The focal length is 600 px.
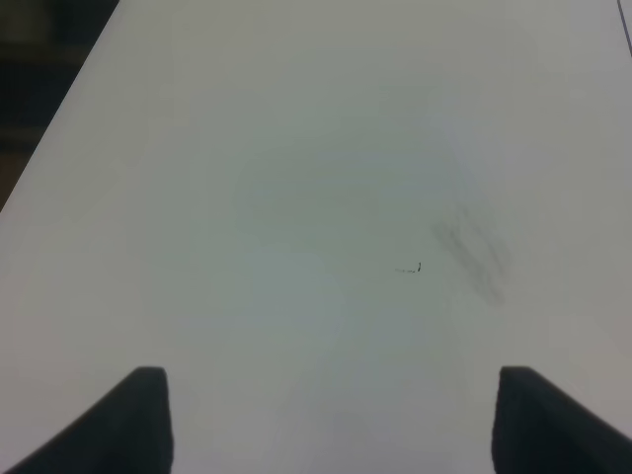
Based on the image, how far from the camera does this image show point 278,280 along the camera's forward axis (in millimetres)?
419

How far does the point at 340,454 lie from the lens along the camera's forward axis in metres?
0.353

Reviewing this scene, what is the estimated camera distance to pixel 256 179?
1.544 feet

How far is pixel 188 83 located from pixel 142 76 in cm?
4.4

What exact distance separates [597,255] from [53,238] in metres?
0.390

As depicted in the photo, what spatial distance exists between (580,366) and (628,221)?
12.0cm

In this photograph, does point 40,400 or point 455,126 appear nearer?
point 40,400

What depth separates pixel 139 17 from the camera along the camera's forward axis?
1.943 ft

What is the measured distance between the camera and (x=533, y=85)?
1.664 feet

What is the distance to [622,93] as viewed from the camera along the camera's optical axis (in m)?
0.496

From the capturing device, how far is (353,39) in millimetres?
555

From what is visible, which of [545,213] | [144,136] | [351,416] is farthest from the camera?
[144,136]

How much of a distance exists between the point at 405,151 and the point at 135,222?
21.6 centimetres

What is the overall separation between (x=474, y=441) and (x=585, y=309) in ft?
0.383

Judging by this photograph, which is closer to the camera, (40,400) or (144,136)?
(40,400)

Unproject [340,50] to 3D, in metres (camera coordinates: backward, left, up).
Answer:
(-0.548, -0.023, 0.166)

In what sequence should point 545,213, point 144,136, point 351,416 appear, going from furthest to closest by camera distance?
point 144,136, point 545,213, point 351,416

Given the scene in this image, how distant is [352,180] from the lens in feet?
1.522

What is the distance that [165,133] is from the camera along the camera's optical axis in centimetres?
50.3

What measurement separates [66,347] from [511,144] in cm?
35.7

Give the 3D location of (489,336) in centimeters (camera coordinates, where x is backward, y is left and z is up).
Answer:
(-38.8, -11.2, -6.6)

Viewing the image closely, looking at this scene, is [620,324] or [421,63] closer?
[620,324]

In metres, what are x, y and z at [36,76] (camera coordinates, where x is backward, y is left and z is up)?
(-0.972, 0.447, 0.252)
